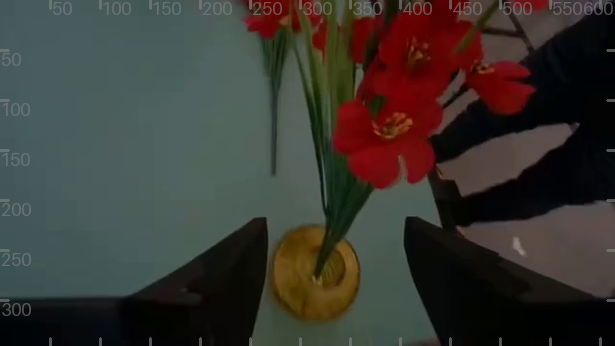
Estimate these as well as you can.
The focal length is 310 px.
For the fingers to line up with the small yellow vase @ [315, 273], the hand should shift 0.6 cm left.
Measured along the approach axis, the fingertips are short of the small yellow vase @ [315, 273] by 8.0 cm.
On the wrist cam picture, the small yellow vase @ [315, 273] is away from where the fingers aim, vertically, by 7.9 cm down.
